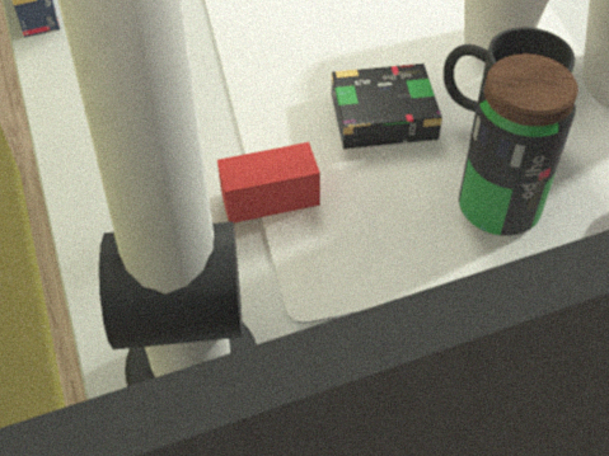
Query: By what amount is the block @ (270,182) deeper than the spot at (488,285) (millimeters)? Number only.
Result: 397
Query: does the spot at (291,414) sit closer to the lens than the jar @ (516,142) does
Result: Yes.
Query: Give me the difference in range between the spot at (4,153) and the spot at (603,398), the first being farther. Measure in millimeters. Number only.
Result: 1377
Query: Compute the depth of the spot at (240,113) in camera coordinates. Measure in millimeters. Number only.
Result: 749
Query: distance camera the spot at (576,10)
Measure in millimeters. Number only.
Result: 841
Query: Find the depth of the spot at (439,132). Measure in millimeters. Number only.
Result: 718
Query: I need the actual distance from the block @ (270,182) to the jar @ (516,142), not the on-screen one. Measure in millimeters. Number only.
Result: 190
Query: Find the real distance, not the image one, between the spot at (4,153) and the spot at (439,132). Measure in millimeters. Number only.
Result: 1227
